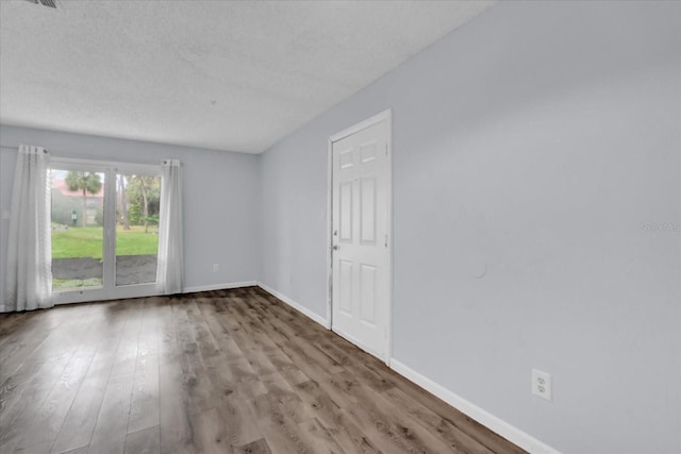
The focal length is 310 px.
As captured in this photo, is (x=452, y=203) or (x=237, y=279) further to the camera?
(x=237, y=279)

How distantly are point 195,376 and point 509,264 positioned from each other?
8.01ft

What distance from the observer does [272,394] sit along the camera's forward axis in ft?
7.27

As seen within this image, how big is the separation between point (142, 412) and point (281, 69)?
2.74m

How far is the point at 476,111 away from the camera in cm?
196

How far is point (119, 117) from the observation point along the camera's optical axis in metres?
3.82

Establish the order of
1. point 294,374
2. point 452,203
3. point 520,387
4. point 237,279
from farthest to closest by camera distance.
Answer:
1. point 237,279
2. point 294,374
3. point 452,203
4. point 520,387

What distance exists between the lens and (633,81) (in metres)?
1.32

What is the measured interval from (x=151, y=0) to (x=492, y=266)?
258 cm

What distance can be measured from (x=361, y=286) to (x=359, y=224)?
24.1 inches

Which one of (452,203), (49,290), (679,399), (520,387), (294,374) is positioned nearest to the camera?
(679,399)

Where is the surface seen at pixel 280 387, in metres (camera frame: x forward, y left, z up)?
(2.32, 0.45, -1.20)

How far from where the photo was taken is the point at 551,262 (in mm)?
1581

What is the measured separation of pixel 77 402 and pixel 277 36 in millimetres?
2862

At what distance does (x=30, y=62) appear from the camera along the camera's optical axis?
8.30 feet

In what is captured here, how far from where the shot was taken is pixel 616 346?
4.46ft

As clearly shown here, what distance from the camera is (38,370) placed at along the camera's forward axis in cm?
253

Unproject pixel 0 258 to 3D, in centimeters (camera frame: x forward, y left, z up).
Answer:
(415, 457, -43)

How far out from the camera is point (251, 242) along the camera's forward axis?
231 inches

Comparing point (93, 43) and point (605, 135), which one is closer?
point (605, 135)

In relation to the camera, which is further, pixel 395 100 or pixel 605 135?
pixel 395 100

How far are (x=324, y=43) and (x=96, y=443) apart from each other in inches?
113

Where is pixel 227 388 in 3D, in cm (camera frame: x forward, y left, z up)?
(229, 84, -120)
